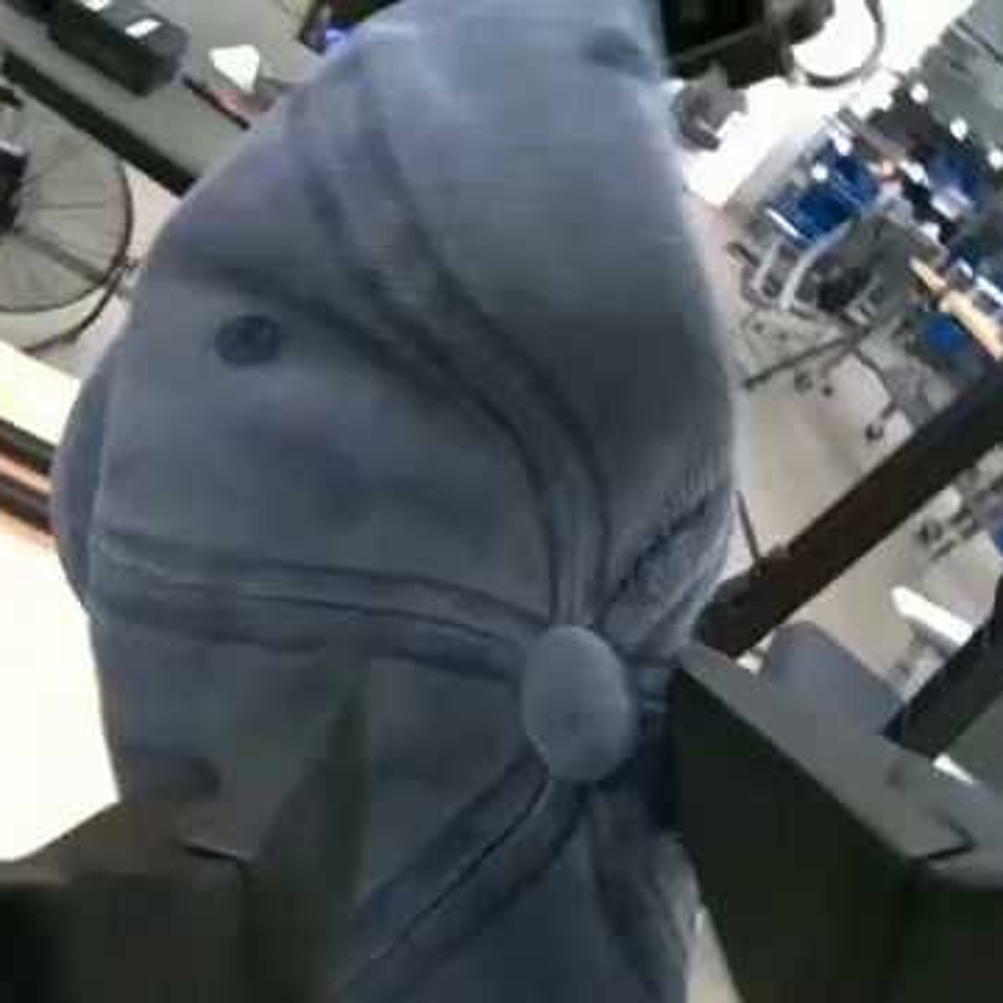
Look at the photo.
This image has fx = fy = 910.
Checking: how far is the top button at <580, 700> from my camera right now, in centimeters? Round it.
Somewhere near 10 centimeters.
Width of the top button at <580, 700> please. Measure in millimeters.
It measures about 13 millimeters.
